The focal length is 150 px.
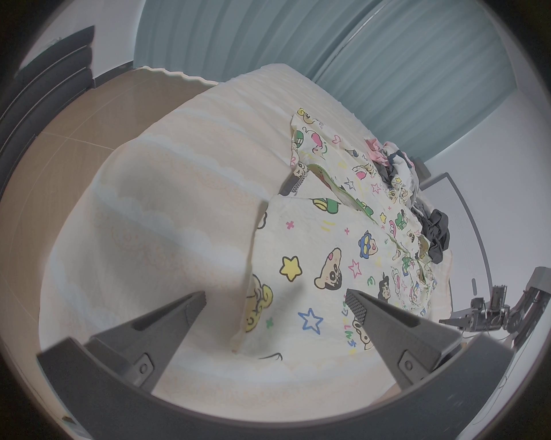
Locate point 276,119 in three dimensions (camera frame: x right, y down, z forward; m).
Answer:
(0.002, -0.183, 0.241)

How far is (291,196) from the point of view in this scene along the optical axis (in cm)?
15.8

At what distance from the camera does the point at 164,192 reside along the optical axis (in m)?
0.102

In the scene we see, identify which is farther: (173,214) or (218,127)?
(218,127)

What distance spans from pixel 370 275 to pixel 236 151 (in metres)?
0.235

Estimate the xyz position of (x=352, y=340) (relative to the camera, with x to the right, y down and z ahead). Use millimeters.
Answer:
(83, 130, 120)

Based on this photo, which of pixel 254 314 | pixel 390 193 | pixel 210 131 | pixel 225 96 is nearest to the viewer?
pixel 254 314

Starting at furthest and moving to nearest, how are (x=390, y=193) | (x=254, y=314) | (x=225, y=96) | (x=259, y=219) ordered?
(x=390, y=193)
(x=225, y=96)
(x=259, y=219)
(x=254, y=314)

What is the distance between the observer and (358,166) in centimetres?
31.7

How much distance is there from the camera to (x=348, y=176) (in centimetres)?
27.0

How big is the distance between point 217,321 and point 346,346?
0.433ft

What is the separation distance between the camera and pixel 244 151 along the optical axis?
0.163m

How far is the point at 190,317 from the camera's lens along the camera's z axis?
6.9 cm

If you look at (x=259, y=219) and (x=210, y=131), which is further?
(x=210, y=131)

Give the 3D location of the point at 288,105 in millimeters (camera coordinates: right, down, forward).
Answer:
(33, -286, 315)

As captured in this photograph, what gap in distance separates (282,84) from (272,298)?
0.613 m

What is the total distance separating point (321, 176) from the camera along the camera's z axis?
19.2 centimetres

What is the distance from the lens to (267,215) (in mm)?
130

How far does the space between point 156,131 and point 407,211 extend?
67.5cm

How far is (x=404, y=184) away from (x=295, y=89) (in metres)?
0.542

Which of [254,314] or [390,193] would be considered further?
[390,193]

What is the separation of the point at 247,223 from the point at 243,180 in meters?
0.048

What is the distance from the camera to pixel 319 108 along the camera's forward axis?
1.489ft
